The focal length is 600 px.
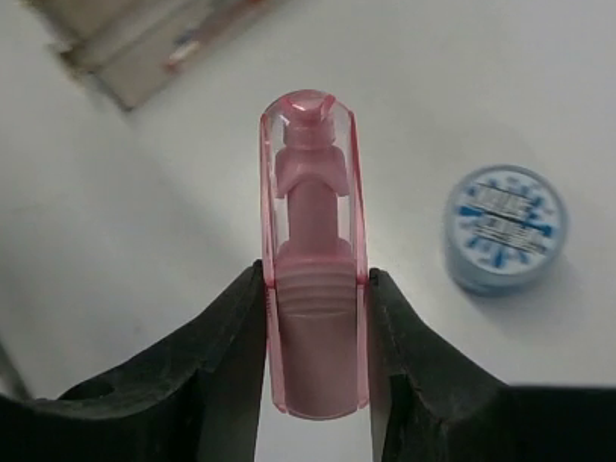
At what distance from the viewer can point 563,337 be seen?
357 millimetres

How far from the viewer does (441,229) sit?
0.388 m

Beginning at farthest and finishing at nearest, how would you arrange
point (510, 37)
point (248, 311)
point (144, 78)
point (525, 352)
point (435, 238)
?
point (144, 78), point (510, 37), point (435, 238), point (525, 352), point (248, 311)

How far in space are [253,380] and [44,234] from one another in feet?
1.221

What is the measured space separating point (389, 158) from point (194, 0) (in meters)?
0.204

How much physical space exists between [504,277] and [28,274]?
329mm

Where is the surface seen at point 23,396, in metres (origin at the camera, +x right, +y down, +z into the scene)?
(-0.191, 0.111, 0.413)

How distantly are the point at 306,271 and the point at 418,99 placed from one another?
1.001ft

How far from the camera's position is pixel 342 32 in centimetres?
43.8

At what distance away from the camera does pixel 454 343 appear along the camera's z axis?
0.369 meters

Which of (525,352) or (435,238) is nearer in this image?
(525,352)

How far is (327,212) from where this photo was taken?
0.132 metres

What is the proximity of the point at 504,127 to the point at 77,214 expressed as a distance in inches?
12.20

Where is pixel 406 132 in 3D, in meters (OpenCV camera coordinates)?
(0.069, -0.069, 0.409)

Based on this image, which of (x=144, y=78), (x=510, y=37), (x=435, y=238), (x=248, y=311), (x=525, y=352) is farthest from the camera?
(x=144, y=78)

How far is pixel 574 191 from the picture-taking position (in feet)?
1.239

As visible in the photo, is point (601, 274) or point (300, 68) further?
point (300, 68)

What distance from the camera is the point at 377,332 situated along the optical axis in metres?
0.105

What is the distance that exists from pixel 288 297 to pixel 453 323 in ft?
0.835

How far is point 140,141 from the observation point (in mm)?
446

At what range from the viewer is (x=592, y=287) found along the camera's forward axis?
0.361m

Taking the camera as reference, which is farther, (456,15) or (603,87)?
(456,15)

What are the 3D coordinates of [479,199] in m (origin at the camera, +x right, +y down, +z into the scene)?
(0.093, -0.017, 0.319)
